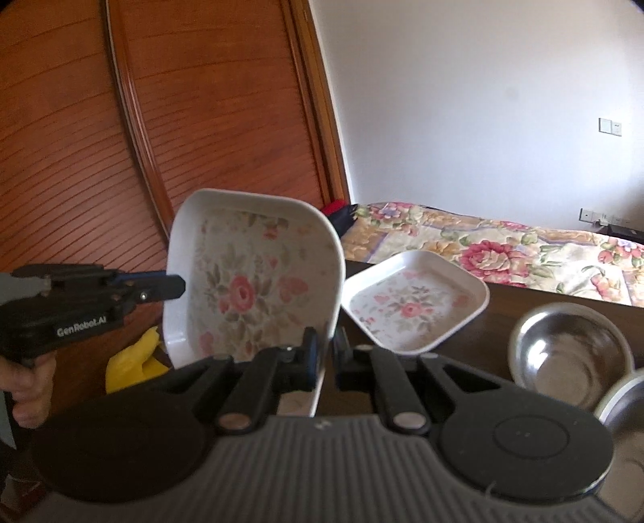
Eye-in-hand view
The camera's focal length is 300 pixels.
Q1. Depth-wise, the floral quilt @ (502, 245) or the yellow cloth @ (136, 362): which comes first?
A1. yellow cloth

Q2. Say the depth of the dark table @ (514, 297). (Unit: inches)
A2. 11.2

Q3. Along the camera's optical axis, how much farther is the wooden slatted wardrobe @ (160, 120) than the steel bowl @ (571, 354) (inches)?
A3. 16.7

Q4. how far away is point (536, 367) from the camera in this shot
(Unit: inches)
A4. 7.9

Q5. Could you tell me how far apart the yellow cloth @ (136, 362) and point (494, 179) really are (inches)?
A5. 76.3

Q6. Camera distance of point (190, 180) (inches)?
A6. 28.8

